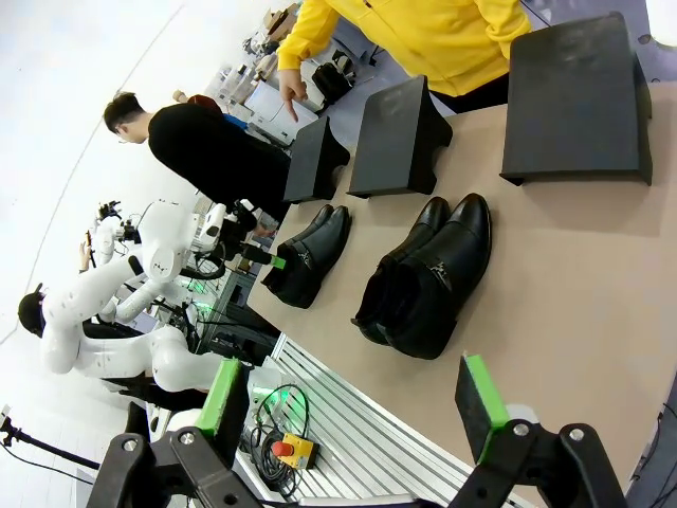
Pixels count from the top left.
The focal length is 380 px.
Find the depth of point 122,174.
I'd estimate 457.4 centimeters.
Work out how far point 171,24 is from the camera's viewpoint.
The camera is 430.2 centimeters from point 171,24.
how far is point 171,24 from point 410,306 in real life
563.2 centimeters or so.
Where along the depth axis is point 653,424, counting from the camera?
26.4 centimeters.
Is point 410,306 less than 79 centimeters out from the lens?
yes
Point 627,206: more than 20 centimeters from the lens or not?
yes
